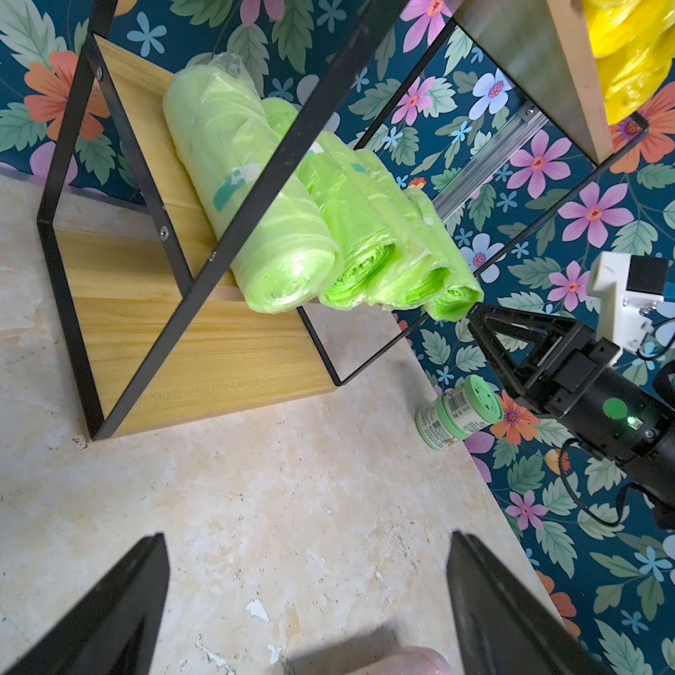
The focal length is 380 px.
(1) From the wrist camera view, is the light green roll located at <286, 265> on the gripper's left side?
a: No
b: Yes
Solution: b
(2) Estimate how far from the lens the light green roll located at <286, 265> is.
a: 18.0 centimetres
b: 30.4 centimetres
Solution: a
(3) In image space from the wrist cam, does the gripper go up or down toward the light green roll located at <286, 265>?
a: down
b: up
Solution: b
